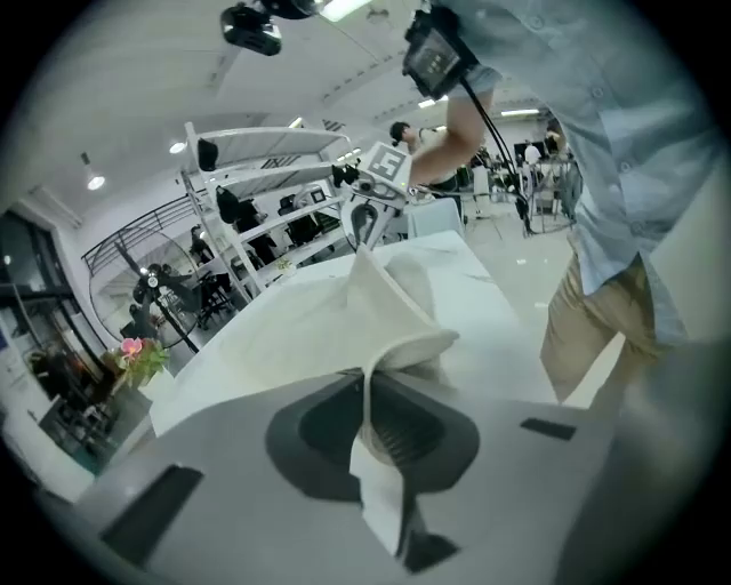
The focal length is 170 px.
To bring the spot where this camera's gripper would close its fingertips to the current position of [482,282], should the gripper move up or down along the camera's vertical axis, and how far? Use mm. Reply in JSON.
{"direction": "up", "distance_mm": 62}

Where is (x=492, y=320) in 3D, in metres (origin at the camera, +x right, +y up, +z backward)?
(0.156, -0.039, -0.181)

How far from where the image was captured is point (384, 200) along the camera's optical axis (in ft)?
0.947

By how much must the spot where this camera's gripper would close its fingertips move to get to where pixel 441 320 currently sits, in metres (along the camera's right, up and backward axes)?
(0.094, 0.011, -0.106)

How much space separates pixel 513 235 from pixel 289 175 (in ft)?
9.286

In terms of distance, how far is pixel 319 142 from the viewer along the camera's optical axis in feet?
6.009

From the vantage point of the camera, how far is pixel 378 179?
26.4 cm

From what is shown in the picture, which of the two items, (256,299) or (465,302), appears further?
(256,299)

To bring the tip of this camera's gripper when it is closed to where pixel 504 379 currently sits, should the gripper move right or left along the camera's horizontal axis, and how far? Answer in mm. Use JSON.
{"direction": "right", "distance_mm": 119}

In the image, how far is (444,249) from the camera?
1.281 ft

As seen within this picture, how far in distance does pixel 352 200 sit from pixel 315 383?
0.299 m

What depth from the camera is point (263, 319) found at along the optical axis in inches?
16.06

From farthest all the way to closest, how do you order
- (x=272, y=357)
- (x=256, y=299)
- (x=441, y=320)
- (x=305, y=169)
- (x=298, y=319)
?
(x=305, y=169) → (x=256, y=299) → (x=298, y=319) → (x=272, y=357) → (x=441, y=320)

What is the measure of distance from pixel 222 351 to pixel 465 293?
52.6 cm

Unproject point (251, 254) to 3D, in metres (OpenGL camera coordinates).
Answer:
(-1.768, 0.535, -2.397)

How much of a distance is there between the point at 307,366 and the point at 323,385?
159mm

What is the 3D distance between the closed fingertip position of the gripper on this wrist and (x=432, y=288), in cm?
20.9

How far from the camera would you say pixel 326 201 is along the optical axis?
68.36 inches

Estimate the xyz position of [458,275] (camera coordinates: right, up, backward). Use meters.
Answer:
(0.167, 0.022, -0.284)

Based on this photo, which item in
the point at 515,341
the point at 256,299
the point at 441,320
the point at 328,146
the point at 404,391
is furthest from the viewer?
the point at 328,146

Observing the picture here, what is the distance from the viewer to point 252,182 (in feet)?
3.822

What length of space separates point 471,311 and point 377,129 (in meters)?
6.026

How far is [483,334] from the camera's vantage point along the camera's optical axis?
171mm

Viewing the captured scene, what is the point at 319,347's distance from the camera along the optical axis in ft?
0.814

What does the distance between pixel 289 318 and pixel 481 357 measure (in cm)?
35.5

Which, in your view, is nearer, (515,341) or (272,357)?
(515,341)

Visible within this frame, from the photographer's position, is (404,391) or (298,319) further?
(298,319)
